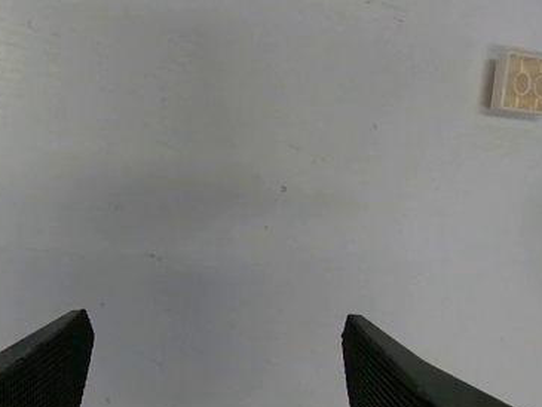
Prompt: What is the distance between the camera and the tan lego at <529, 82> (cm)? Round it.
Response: About 35 cm from the camera.

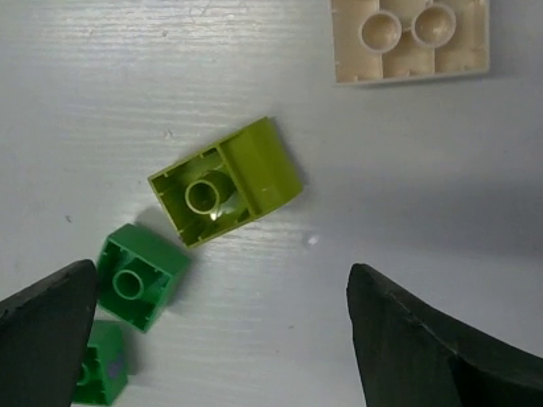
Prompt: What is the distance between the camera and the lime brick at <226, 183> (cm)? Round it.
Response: About 19 cm from the camera.

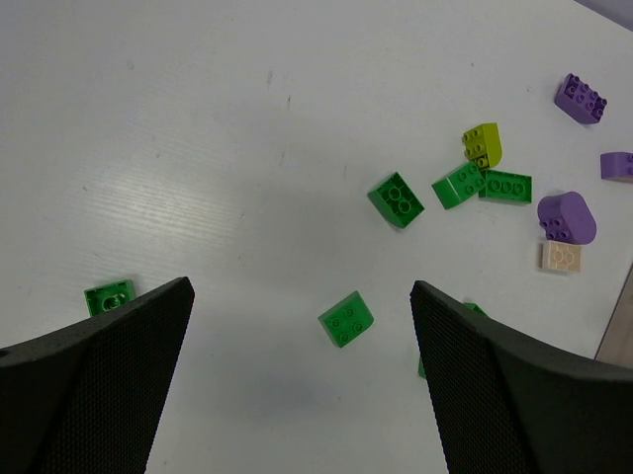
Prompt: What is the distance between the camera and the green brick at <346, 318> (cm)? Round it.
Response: About 36 cm from the camera.

